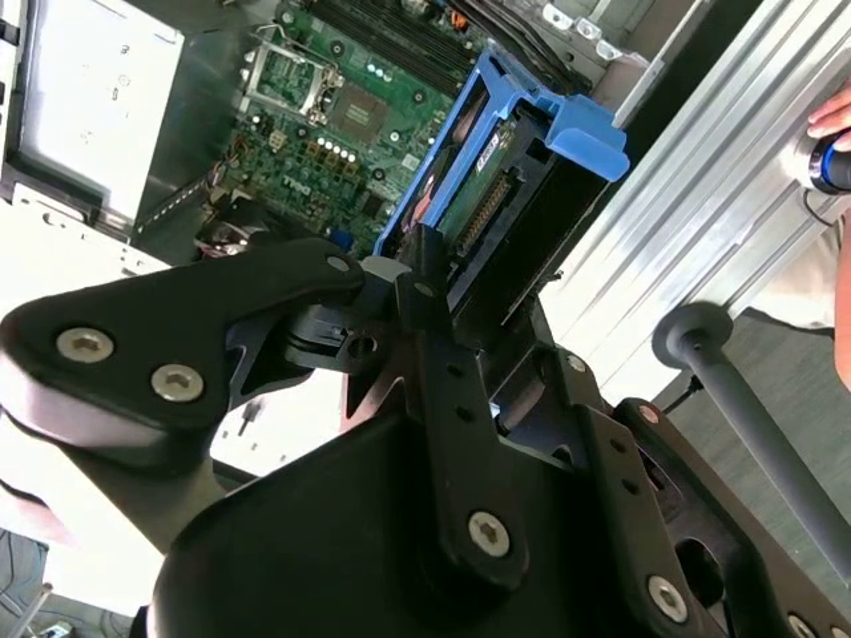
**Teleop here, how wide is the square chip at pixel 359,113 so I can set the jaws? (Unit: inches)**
1.7 in

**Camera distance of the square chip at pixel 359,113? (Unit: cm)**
44.4 cm

